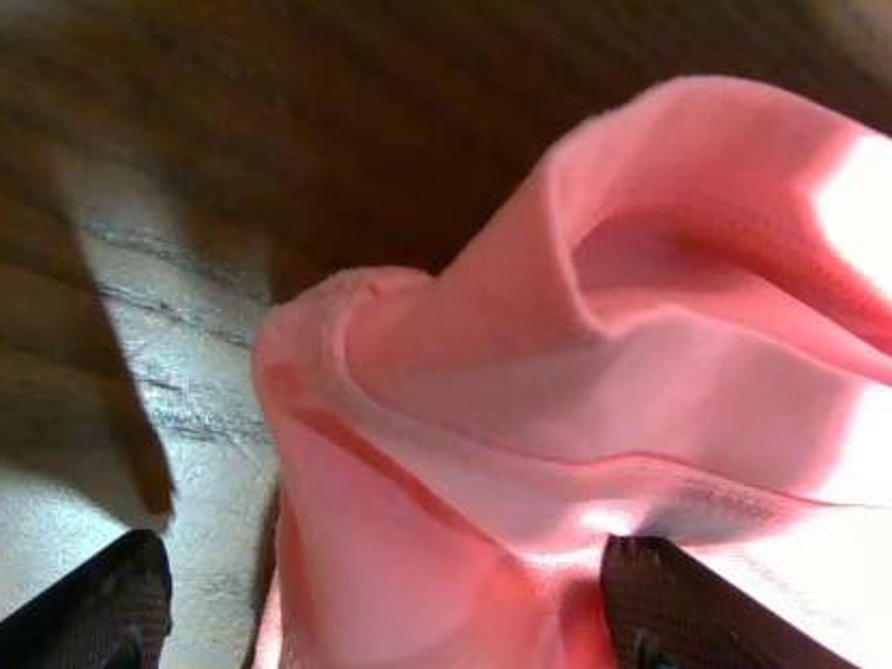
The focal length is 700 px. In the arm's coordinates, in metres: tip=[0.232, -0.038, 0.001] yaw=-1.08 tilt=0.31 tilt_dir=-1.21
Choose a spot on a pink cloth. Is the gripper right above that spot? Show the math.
Pink cloth: at (730, 357)
Spot straight below the gripper: (381, 564)
Offset right in the image ≈ 0.050 m
Offset up in the image ≈ 0.025 m
Image right, in the arm's axes = (cos(yaw), sin(yaw)) = (cos(-1.08), sin(-1.08)) = (0.471, -0.882)
Image up, in the arm's axes = (-sin(yaw), cos(yaw)) = (0.882, 0.471)
Move = offset right · image right + offset up · image up = 0.050 · (0.471, -0.882) + 0.025 · (0.882, 0.471) = (0.046, -0.032) m
Target = tip + move = (0.232, -0.038) + (0.046, -0.032) = (0.278, -0.070) m
Distance to move = √(0.046² + (-0.032)²) = 0.056 m
Lined up (within 0.02 m)? 0.056 ≥ 0.02, so no
